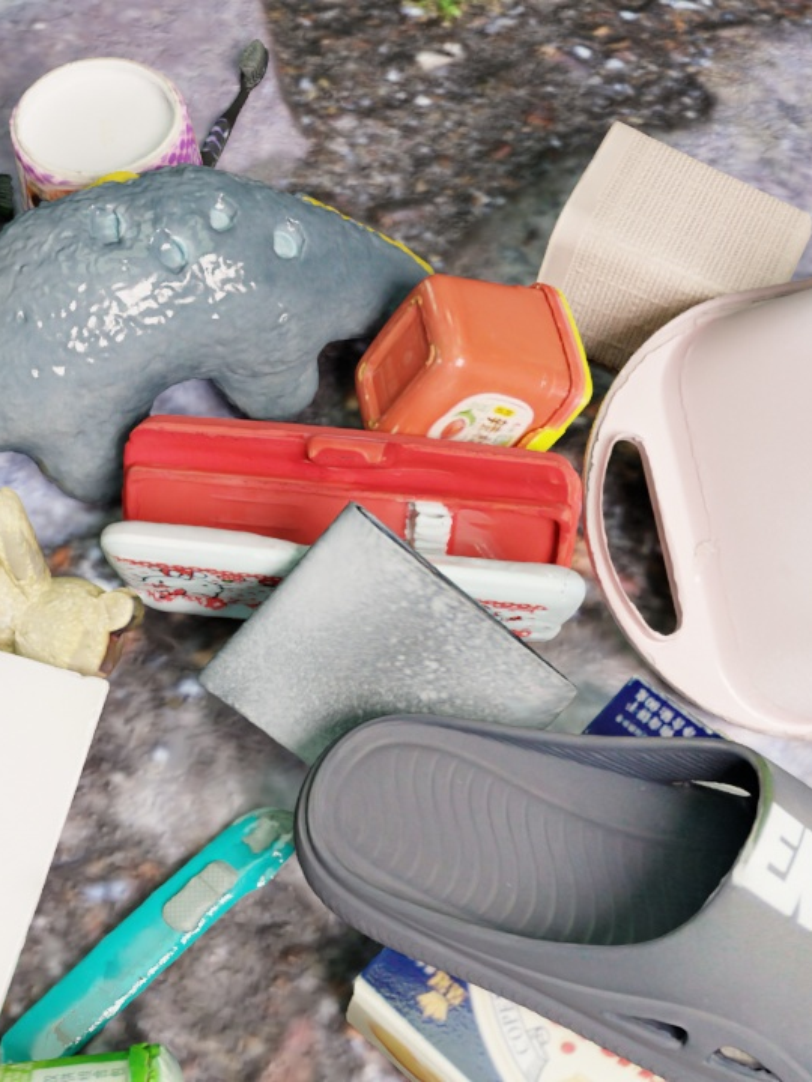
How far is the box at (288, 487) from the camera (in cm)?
58.8
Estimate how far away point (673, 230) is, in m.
0.650
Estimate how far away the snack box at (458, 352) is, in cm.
63.4
